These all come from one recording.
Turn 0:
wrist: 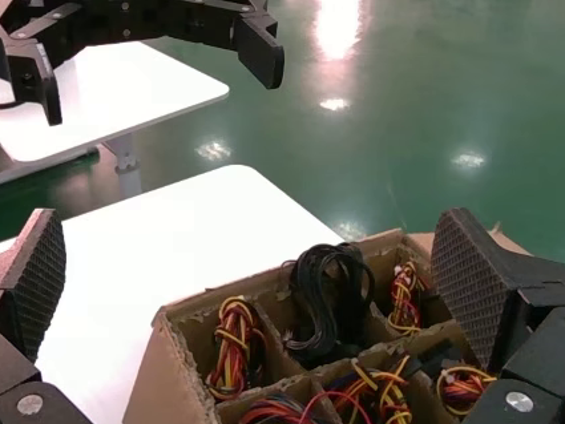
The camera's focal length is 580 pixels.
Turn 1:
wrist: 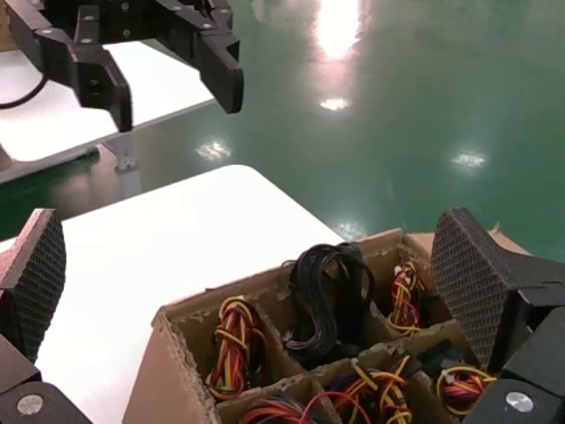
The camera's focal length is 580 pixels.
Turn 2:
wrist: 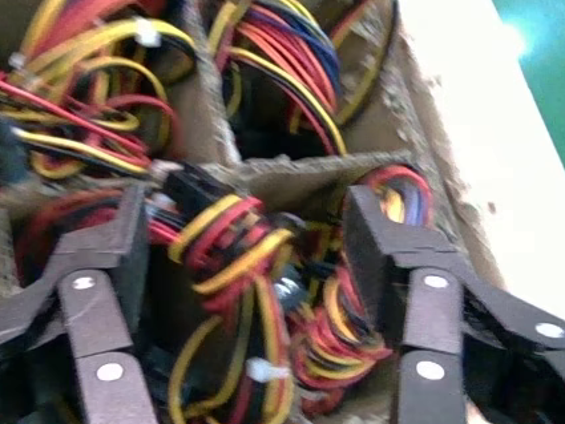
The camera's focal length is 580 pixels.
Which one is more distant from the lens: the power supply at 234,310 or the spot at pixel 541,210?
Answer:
The spot at pixel 541,210
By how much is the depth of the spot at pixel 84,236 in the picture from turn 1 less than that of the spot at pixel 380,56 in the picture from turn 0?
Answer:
2.07 m
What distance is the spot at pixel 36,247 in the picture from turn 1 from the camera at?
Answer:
About 0.12 m
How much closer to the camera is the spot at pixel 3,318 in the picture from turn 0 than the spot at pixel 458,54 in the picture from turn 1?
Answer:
2.90 m
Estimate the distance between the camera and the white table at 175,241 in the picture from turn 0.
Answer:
About 0.91 m
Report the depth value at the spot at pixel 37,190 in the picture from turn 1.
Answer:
About 1.88 m
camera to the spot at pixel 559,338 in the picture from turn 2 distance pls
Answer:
About 0.10 m
